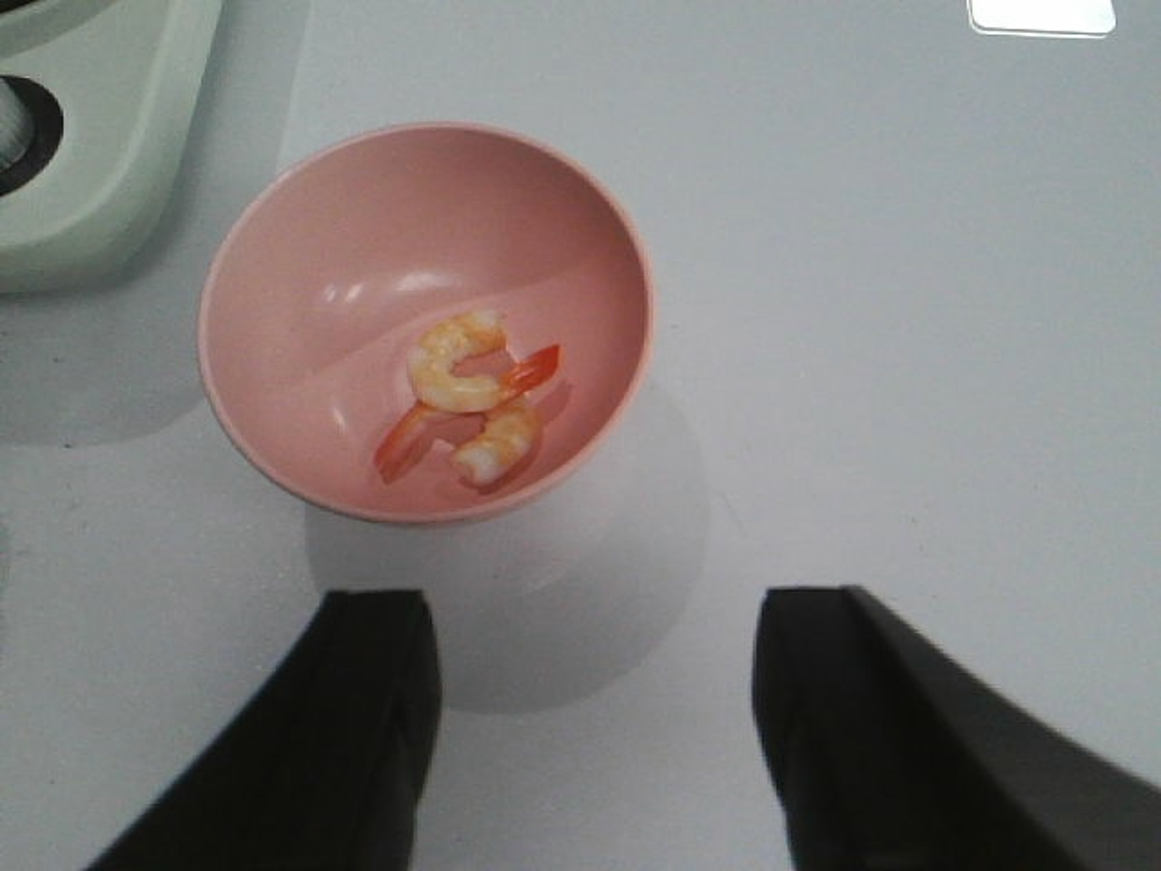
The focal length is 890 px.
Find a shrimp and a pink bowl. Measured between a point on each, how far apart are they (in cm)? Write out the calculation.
Shrimp: at (474, 334), depth ~ 31.1 cm
Pink bowl: at (405, 227), depth ~ 31.2 cm
Offset across the image ~ 4.4 cm
Depth offset = 31.2 - 31.1 = 0.1 cm
Total distance = sqrt(offset across the image**2 + depth offset**2) = sqrt(4.4**2 + 0.1**2) = 4.4 cm
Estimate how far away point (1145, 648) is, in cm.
28.8
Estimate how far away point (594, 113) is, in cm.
37.4
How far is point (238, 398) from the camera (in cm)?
26.3
